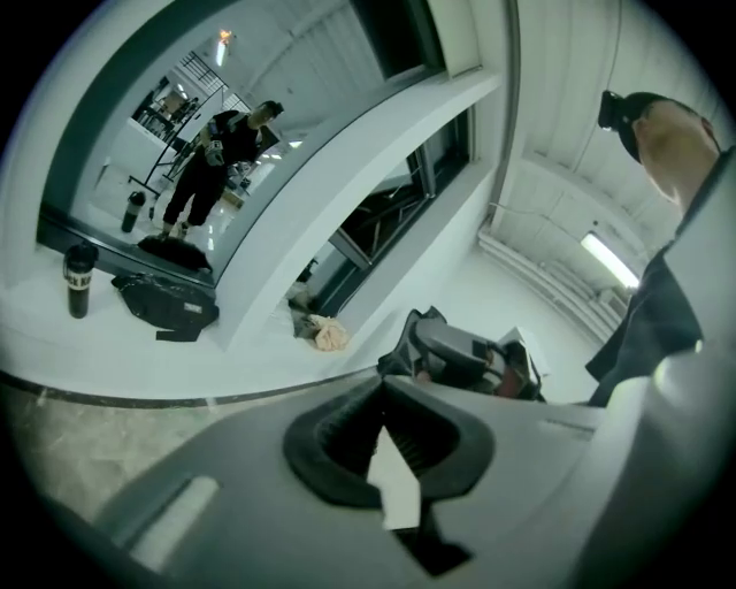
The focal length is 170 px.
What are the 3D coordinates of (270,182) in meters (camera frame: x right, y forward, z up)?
(-0.512, 0.691, 0.536)

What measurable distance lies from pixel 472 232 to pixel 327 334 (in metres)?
1.953

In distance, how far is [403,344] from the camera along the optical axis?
140.1 cm

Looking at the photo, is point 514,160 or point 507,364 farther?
point 514,160

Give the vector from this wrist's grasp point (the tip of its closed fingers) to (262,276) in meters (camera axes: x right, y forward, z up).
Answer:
(-0.361, 0.377, 0.099)

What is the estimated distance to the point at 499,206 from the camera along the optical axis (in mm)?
1598

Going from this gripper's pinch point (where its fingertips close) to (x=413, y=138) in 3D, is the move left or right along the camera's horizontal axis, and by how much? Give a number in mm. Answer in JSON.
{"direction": "right", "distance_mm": 130}

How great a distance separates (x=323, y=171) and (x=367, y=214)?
0.891 m

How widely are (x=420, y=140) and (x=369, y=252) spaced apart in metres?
0.833

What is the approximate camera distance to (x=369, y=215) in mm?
1372

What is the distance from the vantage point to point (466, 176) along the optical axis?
1213 mm

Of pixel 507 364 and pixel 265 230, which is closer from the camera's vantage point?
pixel 507 364

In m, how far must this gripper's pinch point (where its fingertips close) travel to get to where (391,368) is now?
1.168

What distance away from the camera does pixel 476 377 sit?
5.73 inches

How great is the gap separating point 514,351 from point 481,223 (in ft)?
7.957

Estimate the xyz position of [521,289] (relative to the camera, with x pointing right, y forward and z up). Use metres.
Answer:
(2.114, 2.060, 0.027)

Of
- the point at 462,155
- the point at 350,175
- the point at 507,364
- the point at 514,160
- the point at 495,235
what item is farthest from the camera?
the point at 495,235

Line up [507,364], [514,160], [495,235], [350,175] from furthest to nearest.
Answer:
[495,235] → [514,160] → [350,175] → [507,364]

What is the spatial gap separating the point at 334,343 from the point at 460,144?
1.935 metres

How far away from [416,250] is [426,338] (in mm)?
1128

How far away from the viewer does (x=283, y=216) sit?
532 millimetres

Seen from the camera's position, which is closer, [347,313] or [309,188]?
[309,188]

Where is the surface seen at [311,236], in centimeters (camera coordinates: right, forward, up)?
(-19.3, 49.2, 16.6)

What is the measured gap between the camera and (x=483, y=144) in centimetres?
104.3

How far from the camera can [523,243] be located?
1.916 meters

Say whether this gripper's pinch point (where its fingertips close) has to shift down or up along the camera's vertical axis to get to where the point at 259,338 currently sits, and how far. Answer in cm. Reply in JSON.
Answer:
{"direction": "down", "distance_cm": 16.2}

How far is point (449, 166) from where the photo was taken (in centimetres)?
129.0
